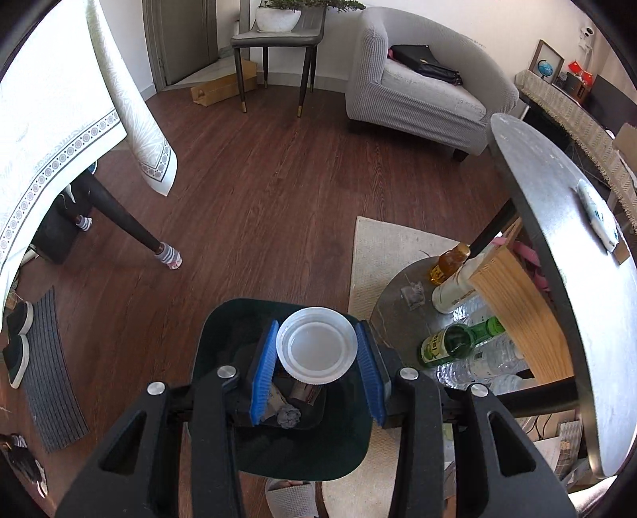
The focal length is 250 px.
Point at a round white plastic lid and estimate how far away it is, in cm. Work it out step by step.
Position in the image: (317, 346)
Edge pixels: (288, 317), (345, 373)
Apparent size = sqrt((345 - 288)**2 + (373 - 317)**2) = 80 px
Actual size ~ 4.1 cm
Distance = focal length * actual size / apparent size = 250 * 4.1 / 80 = 12.8 cm
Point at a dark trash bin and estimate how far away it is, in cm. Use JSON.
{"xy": [279, 438], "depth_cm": 42.7}
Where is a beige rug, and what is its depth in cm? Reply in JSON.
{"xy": [382, 247], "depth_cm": 70.8}
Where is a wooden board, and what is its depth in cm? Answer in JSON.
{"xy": [518, 311], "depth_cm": 21.2}
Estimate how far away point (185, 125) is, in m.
0.999
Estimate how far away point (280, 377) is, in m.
0.499
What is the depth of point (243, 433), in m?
0.429
